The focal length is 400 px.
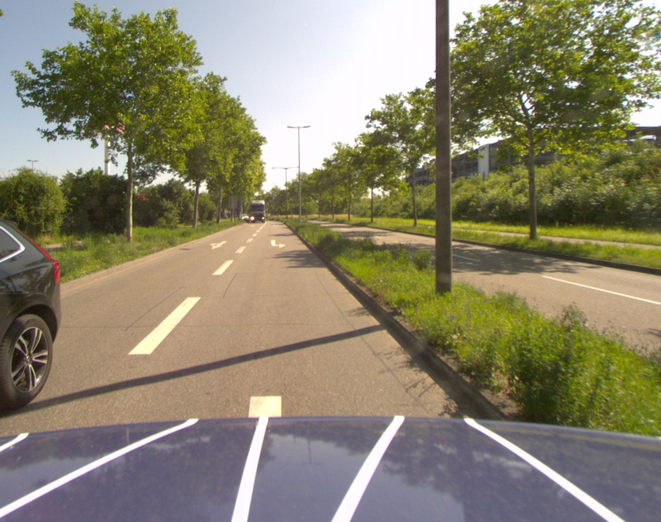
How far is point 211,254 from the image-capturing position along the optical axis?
631 inches

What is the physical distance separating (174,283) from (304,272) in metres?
3.58

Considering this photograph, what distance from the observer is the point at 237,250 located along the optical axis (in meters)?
17.6

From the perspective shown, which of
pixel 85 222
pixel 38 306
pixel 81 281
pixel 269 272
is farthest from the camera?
pixel 85 222

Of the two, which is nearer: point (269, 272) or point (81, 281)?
point (81, 281)

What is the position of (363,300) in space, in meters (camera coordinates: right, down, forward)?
(0.48, 0.65, 7.16)

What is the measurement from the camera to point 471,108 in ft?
61.3

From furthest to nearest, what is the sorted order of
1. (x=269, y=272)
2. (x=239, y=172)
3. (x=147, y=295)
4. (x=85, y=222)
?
(x=239, y=172) > (x=85, y=222) > (x=269, y=272) > (x=147, y=295)

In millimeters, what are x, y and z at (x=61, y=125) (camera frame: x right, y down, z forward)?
(-9650, -4814, 12514)

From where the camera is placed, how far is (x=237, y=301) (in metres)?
7.64

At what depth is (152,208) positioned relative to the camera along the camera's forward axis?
125ft

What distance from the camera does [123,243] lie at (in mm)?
16889

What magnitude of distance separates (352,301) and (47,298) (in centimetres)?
524

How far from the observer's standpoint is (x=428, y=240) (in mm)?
23998

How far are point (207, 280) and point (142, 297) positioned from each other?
2.20 metres

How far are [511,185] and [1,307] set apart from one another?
5227 centimetres

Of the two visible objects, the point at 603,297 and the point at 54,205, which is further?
the point at 54,205

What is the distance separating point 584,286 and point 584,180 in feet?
106

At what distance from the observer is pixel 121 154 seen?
631 inches

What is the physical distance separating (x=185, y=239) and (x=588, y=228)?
81.7 ft

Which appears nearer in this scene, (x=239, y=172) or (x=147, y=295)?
(x=147, y=295)

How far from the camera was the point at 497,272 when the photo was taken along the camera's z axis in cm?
1223

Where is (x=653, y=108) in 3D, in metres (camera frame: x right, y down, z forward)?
(12.56, -6.17, 17.79)
